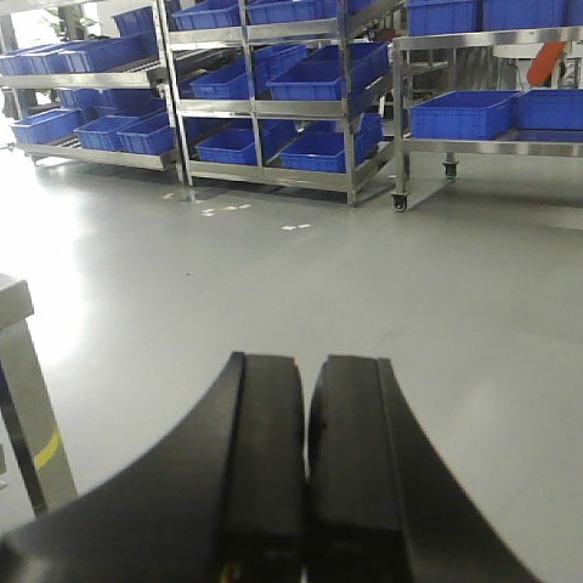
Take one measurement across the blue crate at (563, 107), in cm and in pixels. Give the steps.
Physical span ≈ 17.9 cm
Edge pixels: (563, 90), (563, 129)
Span in the image = 129 − 90 = 39 px
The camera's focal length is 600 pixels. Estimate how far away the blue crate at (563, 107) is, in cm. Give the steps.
Distance from the camera = focal length × physical span ÷ span in the image = 600 × 17.9 ÷ 39 = 275.4 cm
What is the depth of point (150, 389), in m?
1.696
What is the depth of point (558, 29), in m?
2.435
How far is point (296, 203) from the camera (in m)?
3.271
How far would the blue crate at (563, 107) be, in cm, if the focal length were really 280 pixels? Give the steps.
Distance from the camera = focal length × physical span ÷ span in the image = 280 × 17.9 ÷ 39 = 128.5 cm
